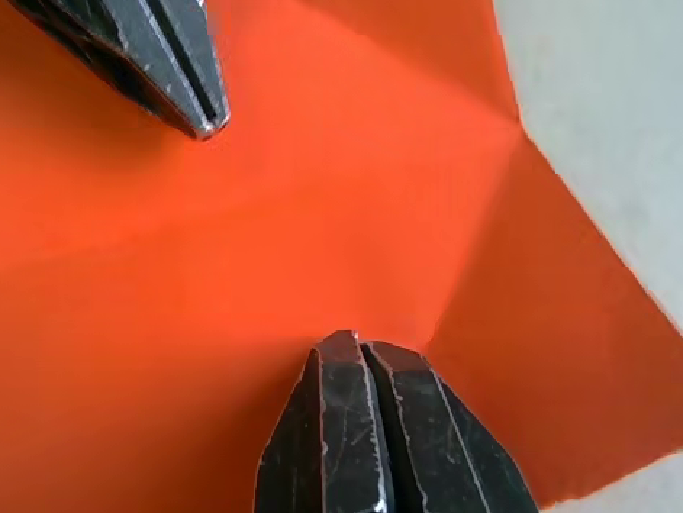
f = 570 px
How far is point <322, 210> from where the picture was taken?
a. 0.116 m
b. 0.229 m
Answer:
a. 0.116 m
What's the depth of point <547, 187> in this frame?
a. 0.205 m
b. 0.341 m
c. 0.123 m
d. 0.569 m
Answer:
c. 0.123 m
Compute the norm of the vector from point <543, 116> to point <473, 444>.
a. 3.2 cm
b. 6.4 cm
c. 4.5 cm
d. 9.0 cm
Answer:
d. 9.0 cm
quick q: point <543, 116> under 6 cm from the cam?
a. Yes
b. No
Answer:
b. No
